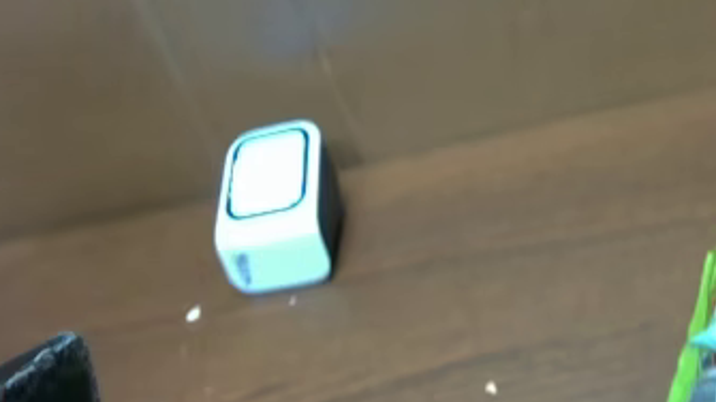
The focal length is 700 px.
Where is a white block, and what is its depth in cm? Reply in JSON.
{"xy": [278, 214], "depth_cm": 55.5}
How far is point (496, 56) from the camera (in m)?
0.635
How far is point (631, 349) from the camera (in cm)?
43.6
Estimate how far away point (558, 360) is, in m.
0.445
